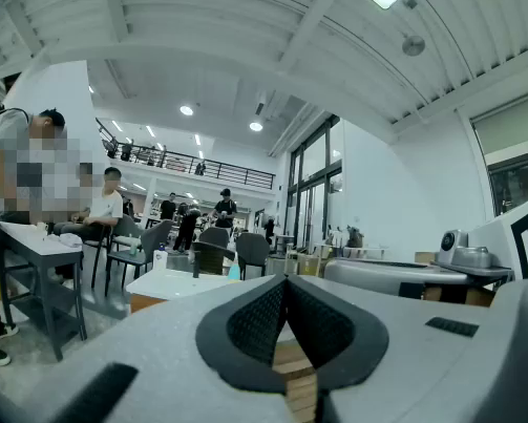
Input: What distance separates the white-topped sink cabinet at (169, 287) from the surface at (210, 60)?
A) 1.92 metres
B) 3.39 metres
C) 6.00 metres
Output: A
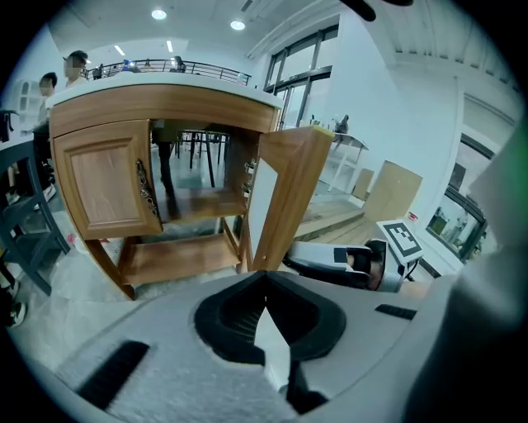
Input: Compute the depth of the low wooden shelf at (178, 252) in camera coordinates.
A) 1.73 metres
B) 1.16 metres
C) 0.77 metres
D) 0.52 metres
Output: D
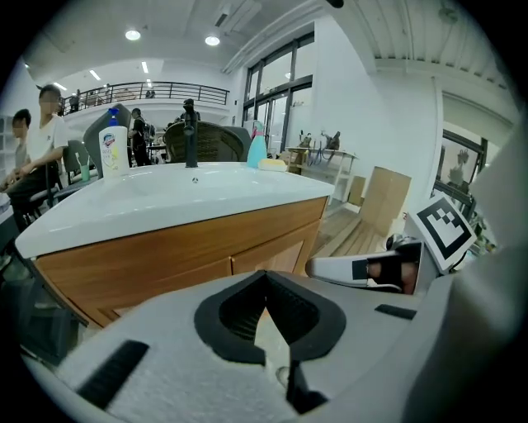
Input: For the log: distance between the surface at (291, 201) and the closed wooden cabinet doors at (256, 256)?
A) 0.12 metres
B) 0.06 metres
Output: A
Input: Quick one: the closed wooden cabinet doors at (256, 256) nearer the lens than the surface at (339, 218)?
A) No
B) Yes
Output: B
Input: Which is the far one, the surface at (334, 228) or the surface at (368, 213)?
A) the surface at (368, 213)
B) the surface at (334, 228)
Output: A
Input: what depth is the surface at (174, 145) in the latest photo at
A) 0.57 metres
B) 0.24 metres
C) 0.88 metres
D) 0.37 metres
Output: A
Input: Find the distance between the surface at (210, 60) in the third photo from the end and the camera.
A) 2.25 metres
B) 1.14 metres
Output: B
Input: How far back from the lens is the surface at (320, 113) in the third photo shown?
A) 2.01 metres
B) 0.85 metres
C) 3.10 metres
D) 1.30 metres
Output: A
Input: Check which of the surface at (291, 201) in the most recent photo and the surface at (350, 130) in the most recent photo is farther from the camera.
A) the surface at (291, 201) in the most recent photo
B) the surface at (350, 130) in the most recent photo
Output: B
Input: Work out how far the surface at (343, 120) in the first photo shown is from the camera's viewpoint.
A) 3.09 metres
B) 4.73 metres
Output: A
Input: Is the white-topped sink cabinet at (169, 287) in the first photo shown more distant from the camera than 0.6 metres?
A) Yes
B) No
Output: A
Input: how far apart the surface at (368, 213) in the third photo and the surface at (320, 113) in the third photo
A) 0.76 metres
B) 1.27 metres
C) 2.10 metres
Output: C
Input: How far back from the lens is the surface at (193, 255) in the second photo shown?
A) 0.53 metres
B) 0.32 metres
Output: A
